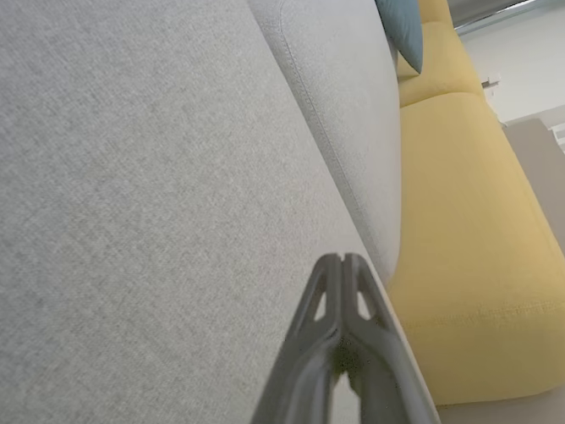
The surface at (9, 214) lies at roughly 0.146 m from the camera.
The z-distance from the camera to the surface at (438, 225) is 0.954 m.
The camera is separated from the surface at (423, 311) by 0.788 m.
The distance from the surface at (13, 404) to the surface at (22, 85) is 0.109 m.
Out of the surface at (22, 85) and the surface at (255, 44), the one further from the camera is the surface at (255, 44).
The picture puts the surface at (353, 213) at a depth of 0.705 m.
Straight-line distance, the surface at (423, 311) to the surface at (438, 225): 0.254 m.
